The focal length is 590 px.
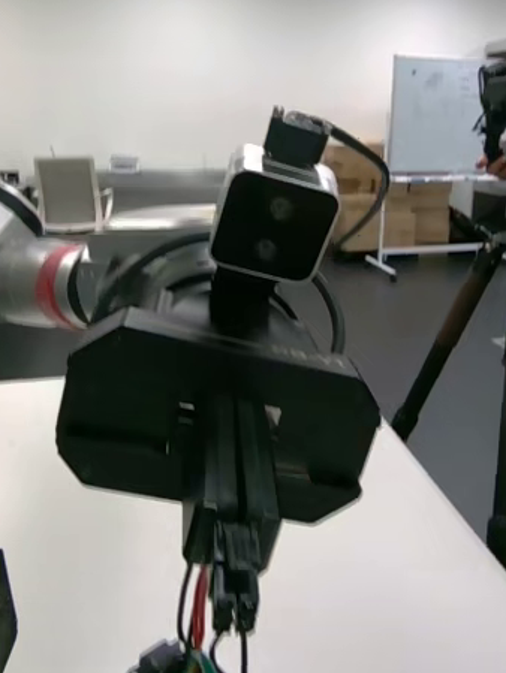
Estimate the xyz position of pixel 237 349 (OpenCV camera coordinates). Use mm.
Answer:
(-6, 4, 216)

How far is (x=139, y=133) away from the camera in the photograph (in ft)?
14.93

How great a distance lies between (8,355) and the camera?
3.21 meters

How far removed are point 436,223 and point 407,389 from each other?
2579 millimetres

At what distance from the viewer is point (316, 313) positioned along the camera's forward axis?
3.83 metres

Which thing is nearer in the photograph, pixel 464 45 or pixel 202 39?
pixel 202 39

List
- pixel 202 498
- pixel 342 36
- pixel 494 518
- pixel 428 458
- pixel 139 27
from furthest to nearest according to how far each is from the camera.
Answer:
pixel 342 36 → pixel 139 27 → pixel 428 458 → pixel 494 518 → pixel 202 498

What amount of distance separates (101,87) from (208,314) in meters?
4.72

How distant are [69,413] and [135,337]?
0.126ft

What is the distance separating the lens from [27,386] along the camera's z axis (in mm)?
1114

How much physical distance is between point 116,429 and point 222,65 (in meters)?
4.86

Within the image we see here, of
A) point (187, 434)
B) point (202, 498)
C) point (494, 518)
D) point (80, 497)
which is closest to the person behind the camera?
point (202, 498)

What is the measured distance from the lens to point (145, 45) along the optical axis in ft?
14.40

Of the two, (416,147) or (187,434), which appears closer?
(187,434)

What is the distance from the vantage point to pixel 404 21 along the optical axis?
4.74 meters

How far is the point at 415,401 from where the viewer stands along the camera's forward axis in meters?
1.25

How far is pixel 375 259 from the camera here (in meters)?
4.96

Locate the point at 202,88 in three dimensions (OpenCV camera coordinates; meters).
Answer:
(-0.402, -1.980, 4.559)

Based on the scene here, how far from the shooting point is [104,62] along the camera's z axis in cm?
436.1

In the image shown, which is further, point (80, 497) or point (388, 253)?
point (388, 253)

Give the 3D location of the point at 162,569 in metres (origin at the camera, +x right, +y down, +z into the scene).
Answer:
(-0.098, 0.254, 0.671)

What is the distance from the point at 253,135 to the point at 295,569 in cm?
449.0

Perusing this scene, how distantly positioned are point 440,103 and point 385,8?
41.42 inches
